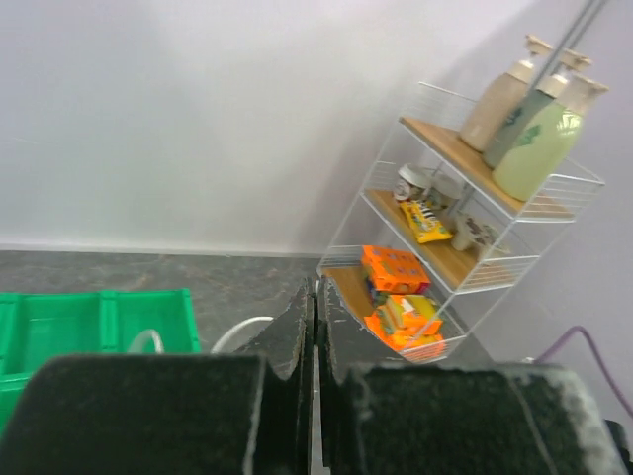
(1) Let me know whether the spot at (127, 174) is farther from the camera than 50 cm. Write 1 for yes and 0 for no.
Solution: 1
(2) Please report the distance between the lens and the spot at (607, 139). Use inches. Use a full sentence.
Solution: Measured from the camera, the spot at (607, 139) is 31.1 in away.
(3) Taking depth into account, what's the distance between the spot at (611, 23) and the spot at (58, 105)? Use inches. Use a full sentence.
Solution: From the spot at (611, 23) to the spot at (58, 105) it is 41.6 in.
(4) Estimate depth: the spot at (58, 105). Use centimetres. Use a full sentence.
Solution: Seen from the camera, the spot at (58, 105) lies at a depth of 58.9 cm.
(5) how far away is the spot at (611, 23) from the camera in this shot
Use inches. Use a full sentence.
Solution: The spot at (611, 23) appears at a camera distance of 31.5 in.
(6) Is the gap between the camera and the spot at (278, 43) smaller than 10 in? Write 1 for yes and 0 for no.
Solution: 0
